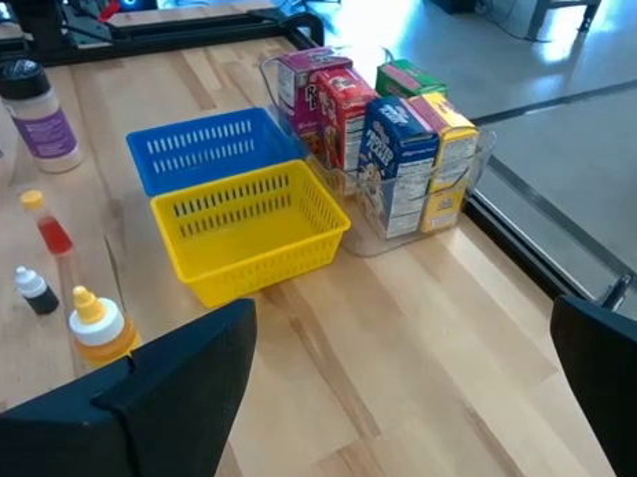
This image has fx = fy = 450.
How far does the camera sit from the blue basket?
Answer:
Roughly 515 millimeters.
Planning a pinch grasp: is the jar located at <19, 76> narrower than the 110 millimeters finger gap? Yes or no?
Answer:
Yes.
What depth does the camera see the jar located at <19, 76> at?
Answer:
Roughly 429 millimeters.
